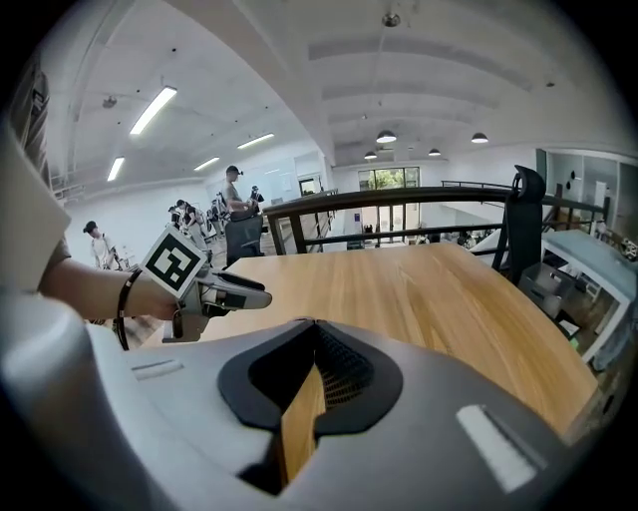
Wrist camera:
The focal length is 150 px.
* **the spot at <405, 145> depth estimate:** 18 ft
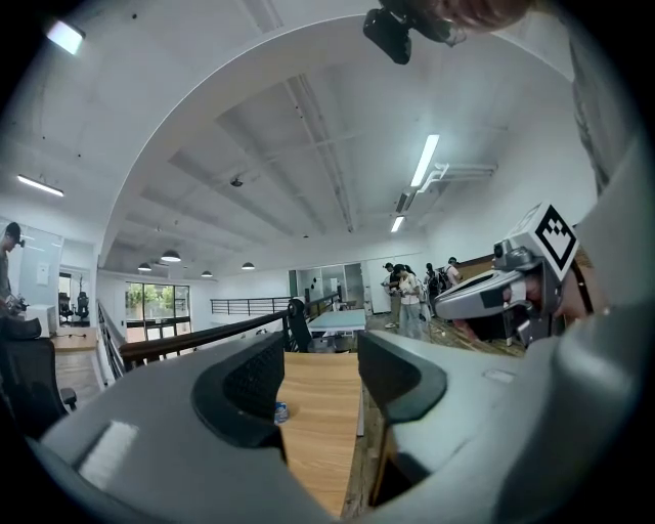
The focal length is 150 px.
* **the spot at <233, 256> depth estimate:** 22 ft
